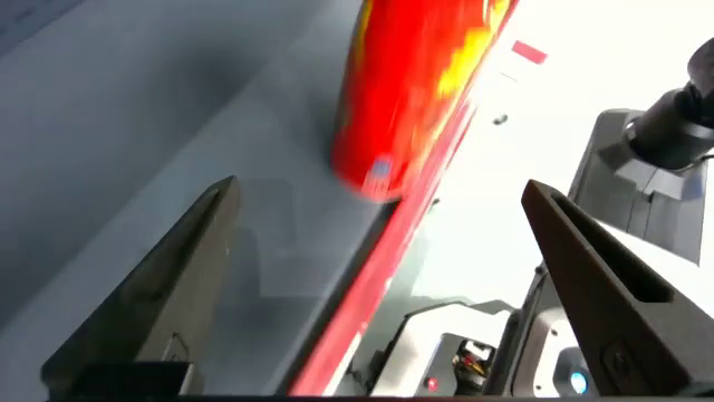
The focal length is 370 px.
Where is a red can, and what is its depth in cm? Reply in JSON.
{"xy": [422, 38], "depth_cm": 14.3}
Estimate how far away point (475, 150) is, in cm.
146.2
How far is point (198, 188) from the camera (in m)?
0.238
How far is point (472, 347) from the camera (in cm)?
94.1
